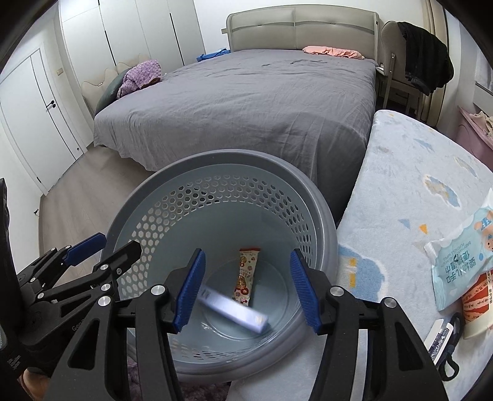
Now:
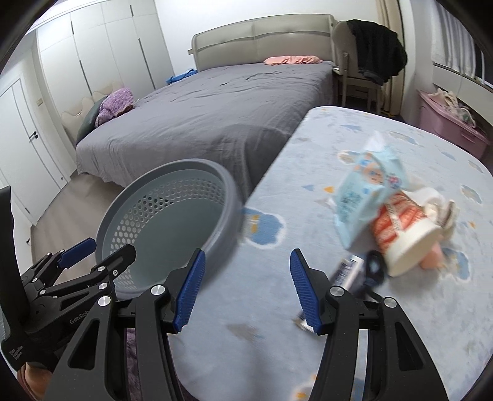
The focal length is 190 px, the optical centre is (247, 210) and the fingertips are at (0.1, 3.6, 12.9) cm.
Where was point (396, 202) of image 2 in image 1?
out of view
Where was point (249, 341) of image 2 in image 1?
out of view
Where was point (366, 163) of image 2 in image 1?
[487, 222]
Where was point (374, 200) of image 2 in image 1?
[483, 267]
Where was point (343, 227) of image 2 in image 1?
[440, 285]
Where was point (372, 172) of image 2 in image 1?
[489, 235]
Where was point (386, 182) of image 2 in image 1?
out of view
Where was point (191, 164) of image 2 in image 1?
[252, 159]
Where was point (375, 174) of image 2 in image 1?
[490, 238]
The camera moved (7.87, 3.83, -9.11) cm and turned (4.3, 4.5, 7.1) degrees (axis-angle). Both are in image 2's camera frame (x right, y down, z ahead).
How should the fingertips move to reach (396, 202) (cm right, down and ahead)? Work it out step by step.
Same point in image 1: out of view, so can't triangulate
Estimated depth ≈ 14.9 cm
Right of the camera ≈ 15.2 cm
Down from the camera ≈ -0.8 cm
Offset = (right, down, depth) - fingertips = (15.2, -0.8, 14.9) - (0.1, 3.6, 12.9) = (15.1, -4.4, 2.0) cm
Is that point where the fingertips would close? no
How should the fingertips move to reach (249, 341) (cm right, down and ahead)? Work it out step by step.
Same point in image 1: out of view, so can't triangulate
Estimated depth ≈ 14.4 cm
Right of the camera ≈ 0.2 cm
Down from the camera ≈ 12.0 cm
Offset = (right, down, depth) - fingertips = (0.2, 12.0, 14.4) - (0.1, 3.6, 12.9) = (0.1, 8.4, 1.5) cm
Is that point where the fingertips would close? no
